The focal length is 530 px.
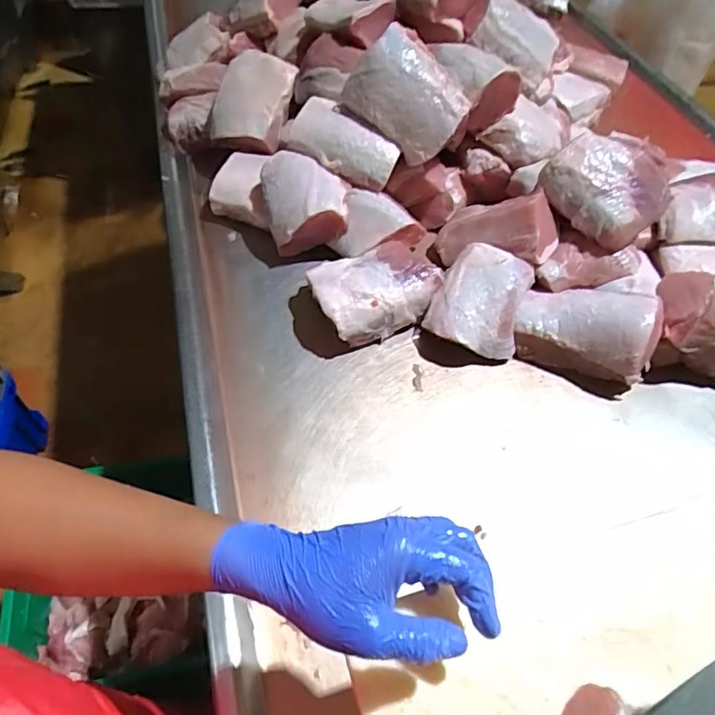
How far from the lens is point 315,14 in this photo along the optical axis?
92.0cm

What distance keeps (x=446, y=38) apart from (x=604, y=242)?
17.47 inches

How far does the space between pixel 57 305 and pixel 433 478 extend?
55.50 inches

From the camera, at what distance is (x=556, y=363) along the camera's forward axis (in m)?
0.71

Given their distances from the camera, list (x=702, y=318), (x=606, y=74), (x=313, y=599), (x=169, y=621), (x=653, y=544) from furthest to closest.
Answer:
(x=606, y=74) → (x=169, y=621) → (x=702, y=318) → (x=653, y=544) → (x=313, y=599)

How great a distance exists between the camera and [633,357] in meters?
0.66

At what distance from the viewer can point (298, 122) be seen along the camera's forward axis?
0.80 meters

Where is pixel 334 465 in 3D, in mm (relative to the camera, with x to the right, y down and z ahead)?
(-27, 128, 636)

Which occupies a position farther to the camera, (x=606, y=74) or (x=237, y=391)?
(x=606, y=74)

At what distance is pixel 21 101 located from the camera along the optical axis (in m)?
2.17

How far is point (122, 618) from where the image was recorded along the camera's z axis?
0.85 m

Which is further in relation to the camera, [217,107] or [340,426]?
[217,107]

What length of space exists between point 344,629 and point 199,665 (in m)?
0.57

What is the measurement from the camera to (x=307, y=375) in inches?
27.33

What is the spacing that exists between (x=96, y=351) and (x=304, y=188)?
1074 mm

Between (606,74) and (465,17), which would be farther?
(606,74)

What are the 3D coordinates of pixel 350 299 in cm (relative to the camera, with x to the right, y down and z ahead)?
(-0.9, -7.5, 68.7)

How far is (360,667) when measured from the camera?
35.1 centimetres

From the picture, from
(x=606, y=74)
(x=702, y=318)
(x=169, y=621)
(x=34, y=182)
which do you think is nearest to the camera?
(x=702, y=318)

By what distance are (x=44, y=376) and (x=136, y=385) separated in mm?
288

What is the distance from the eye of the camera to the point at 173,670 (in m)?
0.75

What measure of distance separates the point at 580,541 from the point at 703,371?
308mm

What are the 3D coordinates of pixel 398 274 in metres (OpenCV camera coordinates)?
(0.055, -0.112, 0.718)
